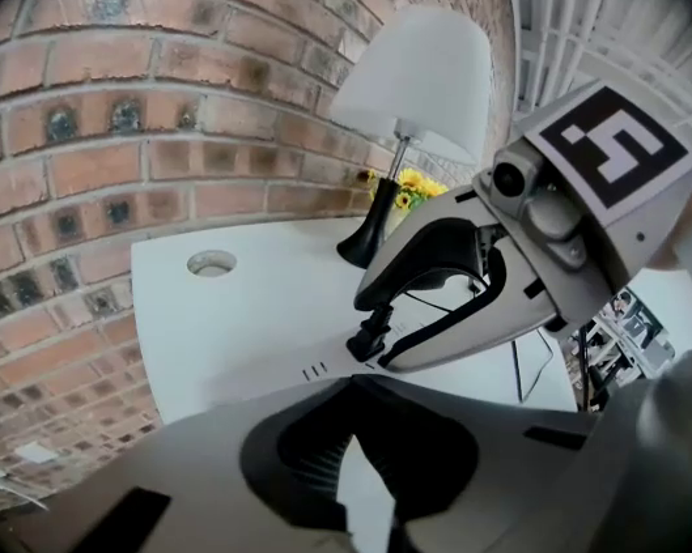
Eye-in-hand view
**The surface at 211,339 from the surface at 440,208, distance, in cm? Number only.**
19.7

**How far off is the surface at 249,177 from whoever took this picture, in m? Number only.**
0.268

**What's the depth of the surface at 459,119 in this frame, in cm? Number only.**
14.5

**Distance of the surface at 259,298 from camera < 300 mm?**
Yes

